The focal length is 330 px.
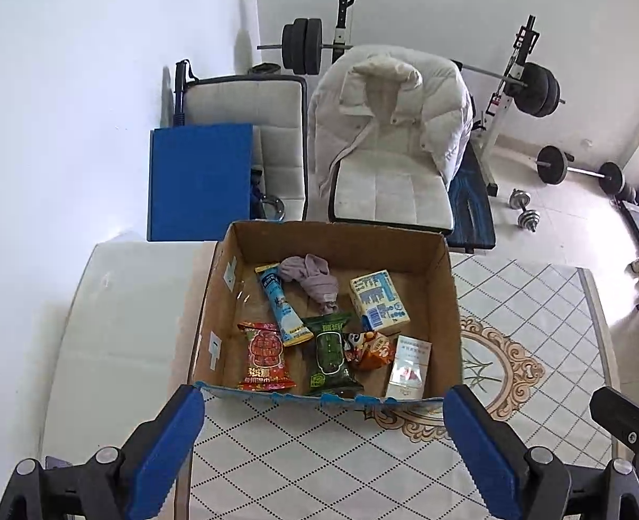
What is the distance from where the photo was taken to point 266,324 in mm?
465

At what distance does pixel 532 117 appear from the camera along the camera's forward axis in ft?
5.891

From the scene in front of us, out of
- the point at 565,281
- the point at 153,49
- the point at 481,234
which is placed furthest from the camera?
the point at 481,234

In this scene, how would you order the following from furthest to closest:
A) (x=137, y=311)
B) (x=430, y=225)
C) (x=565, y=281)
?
1. (x=430, y=225)
2. (x=565, y=281)
3. (x=137, y=311)

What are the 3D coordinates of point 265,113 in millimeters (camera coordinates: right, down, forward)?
(-152, -424, 857)

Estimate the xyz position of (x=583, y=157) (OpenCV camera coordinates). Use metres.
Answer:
(2.153, -0.920, 1.915)

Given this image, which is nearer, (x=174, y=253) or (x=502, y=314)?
(x=502, y=314)

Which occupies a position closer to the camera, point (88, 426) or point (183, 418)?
point (183, 418)

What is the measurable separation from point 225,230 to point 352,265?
47.1cm

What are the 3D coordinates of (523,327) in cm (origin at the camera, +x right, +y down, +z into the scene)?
(37.9, 11.5, 50.5)

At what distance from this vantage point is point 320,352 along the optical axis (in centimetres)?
43.5

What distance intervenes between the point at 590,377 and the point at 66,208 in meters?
1.092

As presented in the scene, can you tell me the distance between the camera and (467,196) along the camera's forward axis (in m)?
1.491

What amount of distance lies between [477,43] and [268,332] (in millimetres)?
2007

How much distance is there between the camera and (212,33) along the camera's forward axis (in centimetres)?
102.1

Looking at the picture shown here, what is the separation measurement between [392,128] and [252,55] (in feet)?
3.369

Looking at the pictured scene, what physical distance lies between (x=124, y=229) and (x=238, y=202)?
1.067 ft

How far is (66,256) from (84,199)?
128mm

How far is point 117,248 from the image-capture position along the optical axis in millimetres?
594

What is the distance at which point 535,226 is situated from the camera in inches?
59.13

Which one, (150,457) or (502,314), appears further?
(502,314)

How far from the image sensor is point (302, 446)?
40.1 cm

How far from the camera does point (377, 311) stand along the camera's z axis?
461 mm
